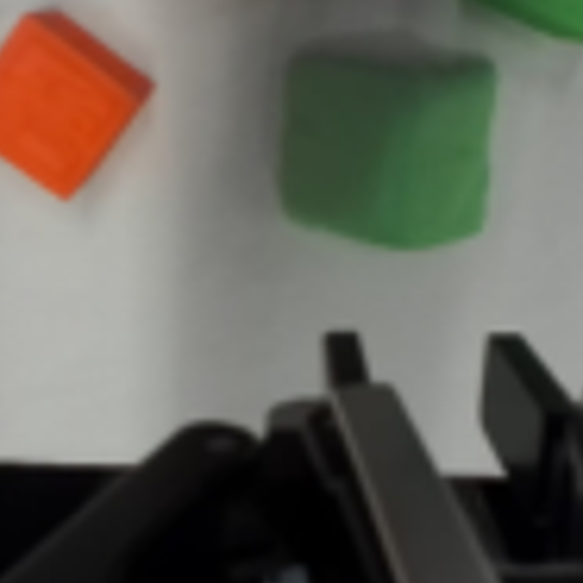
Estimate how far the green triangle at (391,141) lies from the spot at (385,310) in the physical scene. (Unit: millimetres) Around 104 millimetres.
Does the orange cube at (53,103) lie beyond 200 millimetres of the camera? Yes.
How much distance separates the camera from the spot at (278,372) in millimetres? Around 405 millimetres.
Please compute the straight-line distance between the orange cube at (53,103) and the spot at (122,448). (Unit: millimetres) Around 196 millimetres.
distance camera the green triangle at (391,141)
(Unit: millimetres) Around 324 millimetres.
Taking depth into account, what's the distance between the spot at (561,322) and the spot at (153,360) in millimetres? Around 216 millimetres.
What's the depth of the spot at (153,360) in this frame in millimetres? Around 398 millimetres.
